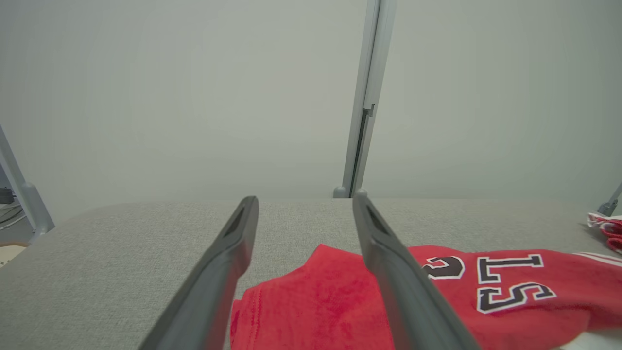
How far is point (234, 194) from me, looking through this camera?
76.2 cm.
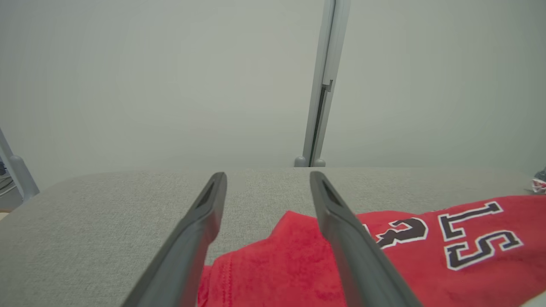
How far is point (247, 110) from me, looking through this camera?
66.9 cm.
